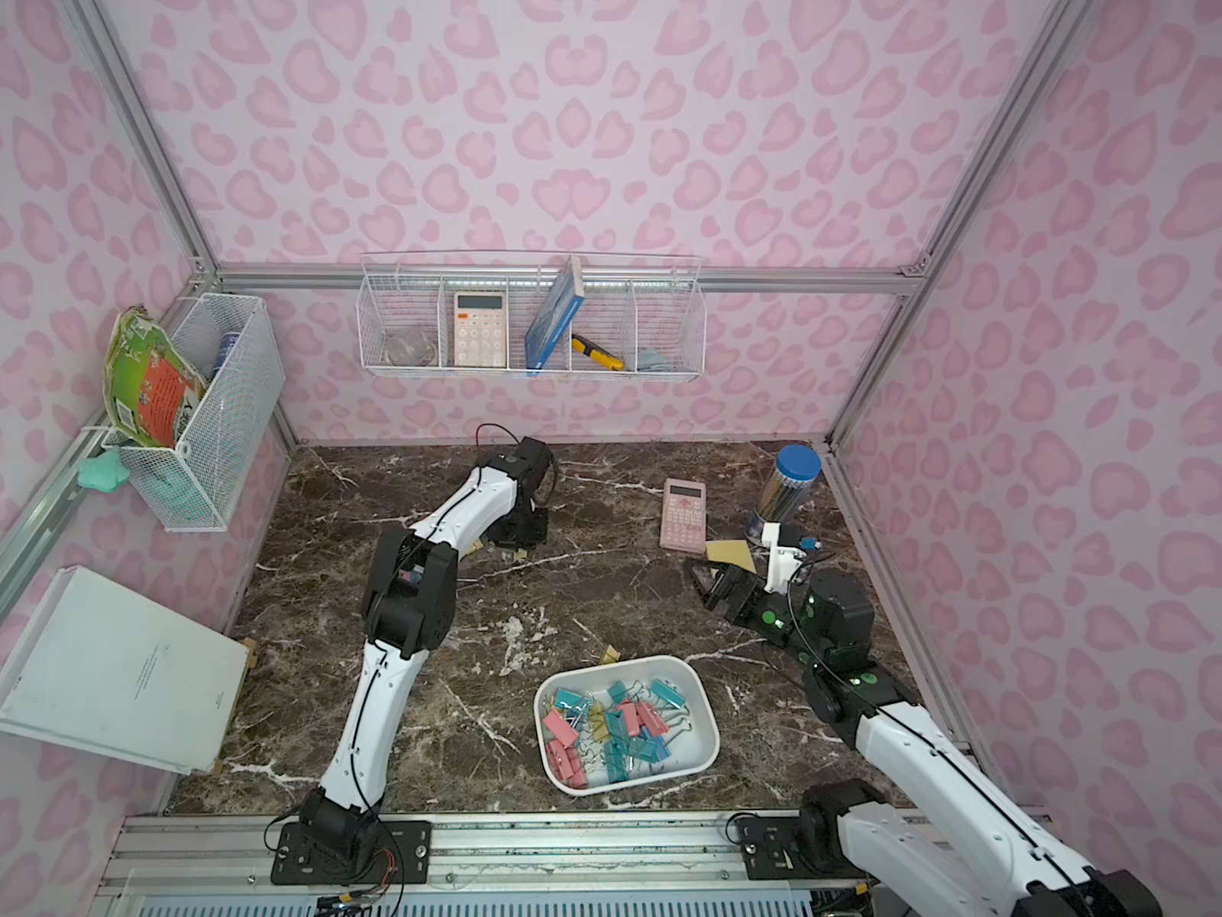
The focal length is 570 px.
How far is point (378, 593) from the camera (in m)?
0.65
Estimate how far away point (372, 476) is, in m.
1.18
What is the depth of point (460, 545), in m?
0.65
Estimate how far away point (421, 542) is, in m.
0.66
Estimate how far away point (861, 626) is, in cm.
60.1
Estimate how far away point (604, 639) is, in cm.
94.7
